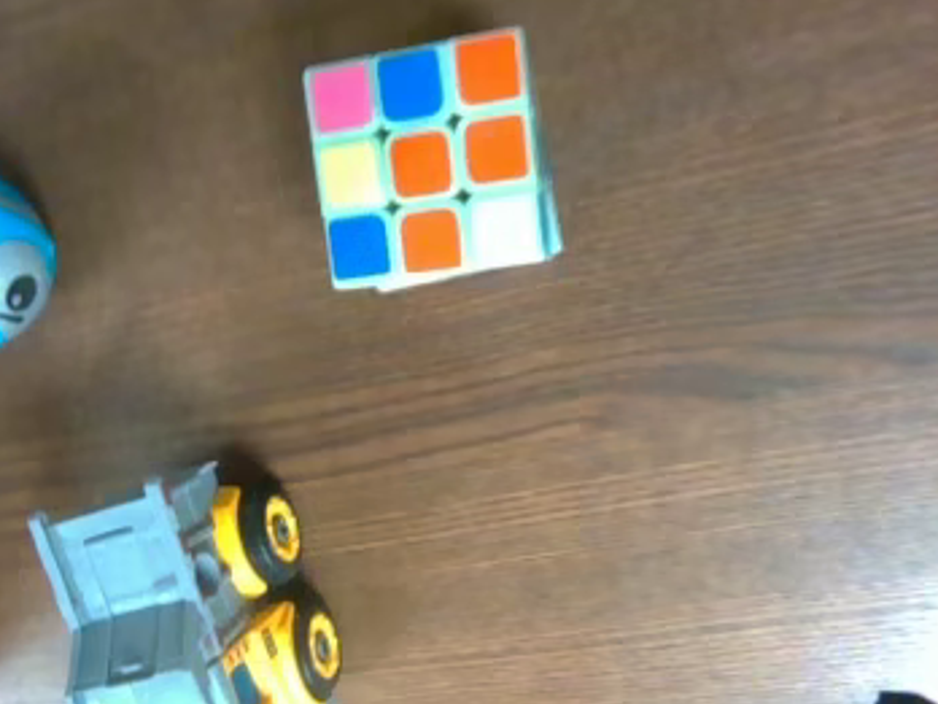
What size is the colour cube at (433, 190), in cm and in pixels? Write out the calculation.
Real size ≈ 5.6 cm
Edges: (408, 49), (449, 275)
Size in the image = sqrt((449 - 408)^2 + (275 - 49)^2) = 230 px
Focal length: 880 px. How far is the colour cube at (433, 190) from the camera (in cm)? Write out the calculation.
Depth = focal length * real size / size in the image = 880 * 5.6 / 230 = 21.4 cm
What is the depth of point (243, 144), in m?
0.286
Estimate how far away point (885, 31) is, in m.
0.239
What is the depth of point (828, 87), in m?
0.245
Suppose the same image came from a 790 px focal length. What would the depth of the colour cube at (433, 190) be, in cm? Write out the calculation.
Depth = focal length * real size / size in the image = 790 * 5.6 / 230 = 19.2 cm
